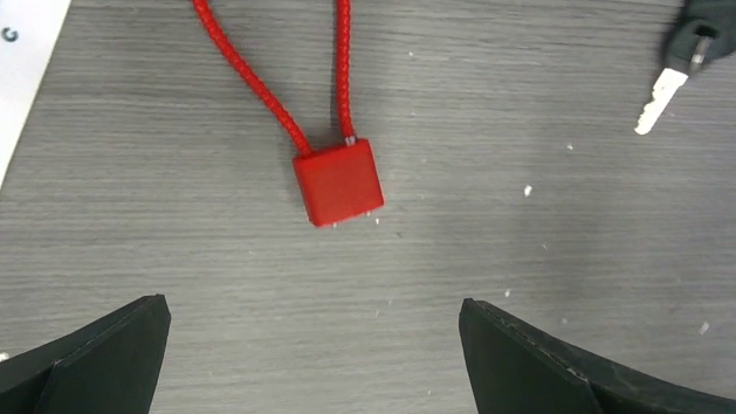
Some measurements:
In a per-half count of items, which half's total, right or left, does the silver key @ [671, 81] not add to? left
To push the silver key @ [671, 81] away from the gripper, which side of it should your hand go on, right or left, as seen from the camera? left
